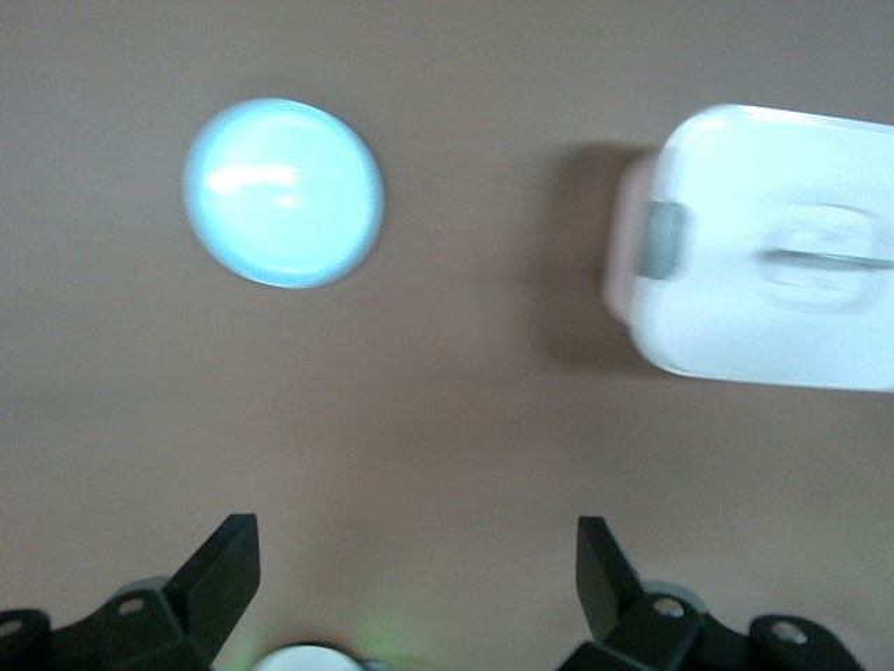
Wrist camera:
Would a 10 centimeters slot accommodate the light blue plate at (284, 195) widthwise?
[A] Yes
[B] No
B
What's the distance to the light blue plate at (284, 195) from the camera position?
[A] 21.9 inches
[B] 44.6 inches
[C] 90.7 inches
A
